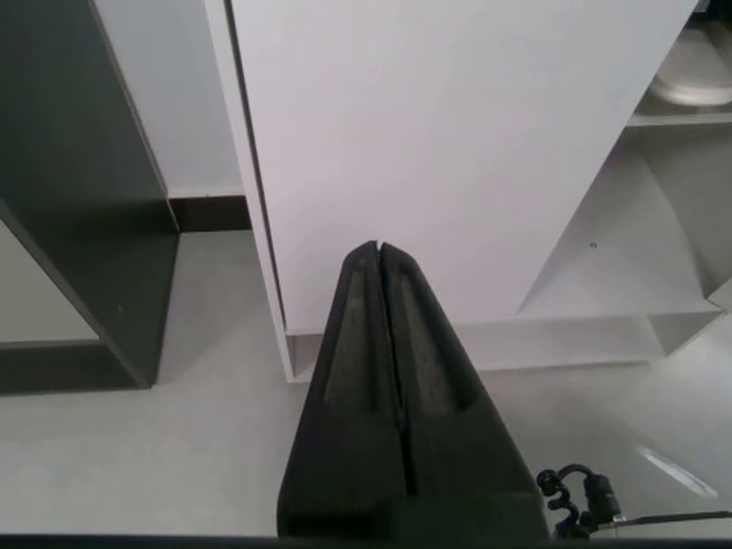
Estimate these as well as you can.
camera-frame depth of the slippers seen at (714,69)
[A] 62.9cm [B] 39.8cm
B
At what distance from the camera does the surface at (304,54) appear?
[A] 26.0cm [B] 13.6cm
A
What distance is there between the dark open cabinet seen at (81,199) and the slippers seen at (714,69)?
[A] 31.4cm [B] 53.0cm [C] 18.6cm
B
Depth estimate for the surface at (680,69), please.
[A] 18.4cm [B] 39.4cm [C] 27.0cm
B
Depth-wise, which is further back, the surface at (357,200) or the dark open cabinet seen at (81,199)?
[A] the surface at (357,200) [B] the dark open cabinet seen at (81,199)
B
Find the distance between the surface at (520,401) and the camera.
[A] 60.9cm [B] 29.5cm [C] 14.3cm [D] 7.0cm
A
